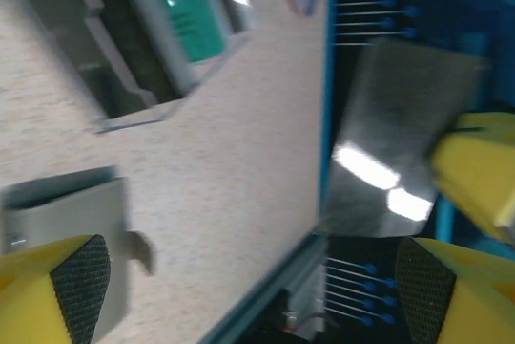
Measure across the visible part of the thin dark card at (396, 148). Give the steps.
Real size ≈ 8.2 cm
Edges: (370, 236), (427, 46)
Size in pixels = √((427 − 370)² + (236 − 46)²) = 198 px
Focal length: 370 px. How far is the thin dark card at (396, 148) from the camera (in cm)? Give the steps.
Distance from the camera = focal length × real size / size in pixels = 370 × 8.2 / 198 = 15.3 cm
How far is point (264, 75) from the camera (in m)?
0.455
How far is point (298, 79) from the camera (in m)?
0.550
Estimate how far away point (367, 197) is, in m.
0.156
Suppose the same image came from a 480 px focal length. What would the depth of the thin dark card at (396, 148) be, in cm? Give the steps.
Distance from the camera = focal length × real size / size in pixels = 480 × 8.2 / 198 = 19.9 cm
